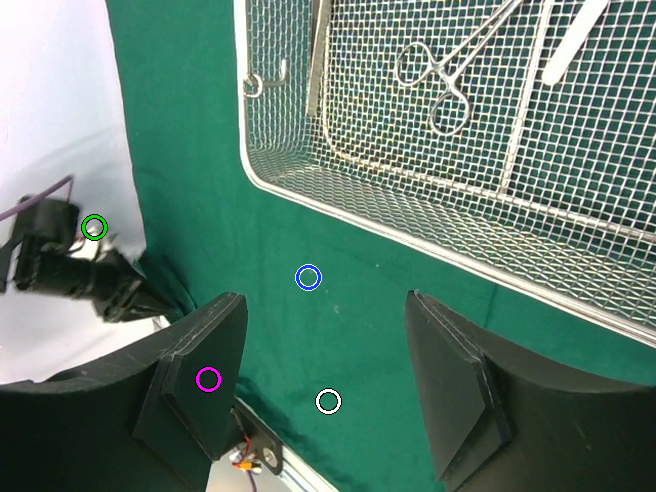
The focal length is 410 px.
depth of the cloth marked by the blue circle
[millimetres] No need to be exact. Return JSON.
{"estimate_mm": 406}
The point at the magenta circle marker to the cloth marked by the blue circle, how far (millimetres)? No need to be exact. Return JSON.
{"estimate_mm": 302}
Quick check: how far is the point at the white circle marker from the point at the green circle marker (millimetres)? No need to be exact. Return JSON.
{"estimate_mm": 492}
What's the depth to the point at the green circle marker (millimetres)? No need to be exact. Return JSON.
{"estimate_mm": 667}
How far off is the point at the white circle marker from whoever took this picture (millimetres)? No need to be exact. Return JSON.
{"estimate_mm": 438}
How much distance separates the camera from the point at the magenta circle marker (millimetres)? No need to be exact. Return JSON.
{"estimate_mm": 104}
